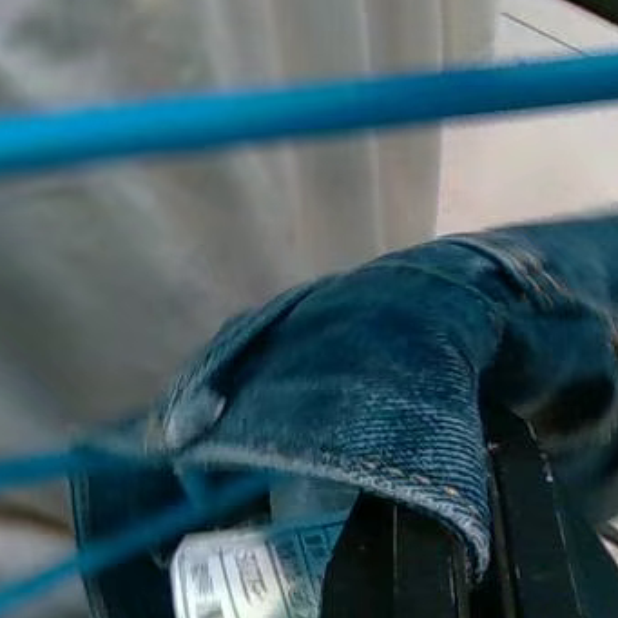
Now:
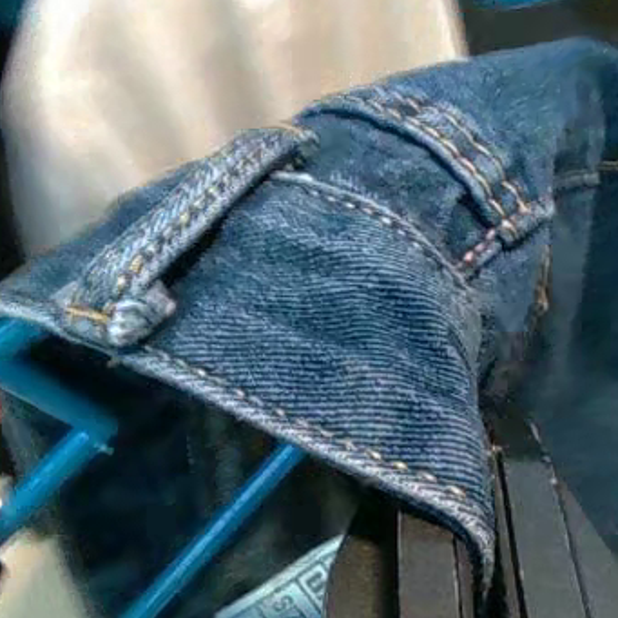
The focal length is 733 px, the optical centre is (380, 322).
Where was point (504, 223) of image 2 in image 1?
moved
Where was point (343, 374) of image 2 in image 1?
moved
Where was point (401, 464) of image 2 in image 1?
moved
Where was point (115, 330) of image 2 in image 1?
moved
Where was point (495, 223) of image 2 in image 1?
moved
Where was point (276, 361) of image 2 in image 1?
moved
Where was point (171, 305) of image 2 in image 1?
moved
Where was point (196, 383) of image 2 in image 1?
moved
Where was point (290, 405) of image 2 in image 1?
moved
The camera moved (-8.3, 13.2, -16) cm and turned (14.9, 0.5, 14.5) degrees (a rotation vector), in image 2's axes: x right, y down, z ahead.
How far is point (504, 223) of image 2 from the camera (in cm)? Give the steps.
Same point in image 1: it moved, so can't triangulate
Depth ≈ 11.4 cm
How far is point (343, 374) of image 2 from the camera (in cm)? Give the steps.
Same point in image 1: it moved, so can't triangulate
Depth ≈ 8.1 cm
